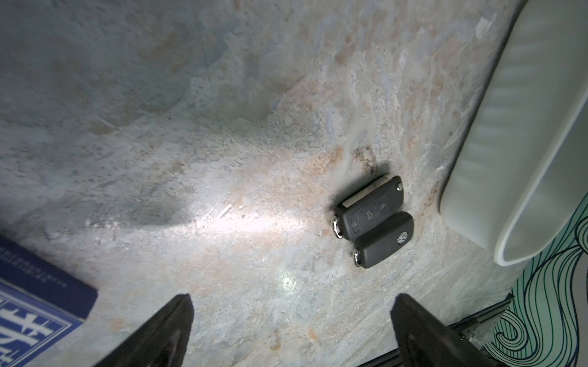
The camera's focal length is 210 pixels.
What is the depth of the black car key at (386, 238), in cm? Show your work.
Physical span ~ 6.6 cm
Opposite edges: (354, 260), (413, 220)
Span in pixels = sqrt((413 - 354)**2 + (260 - 220)**2) = 71 px
Depth = focal length * physical span / span in pixels = 210 * 6.6 / 71 = 19.5 cm
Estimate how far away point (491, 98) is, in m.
0.187
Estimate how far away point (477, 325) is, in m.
0.471
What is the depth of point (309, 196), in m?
0.153
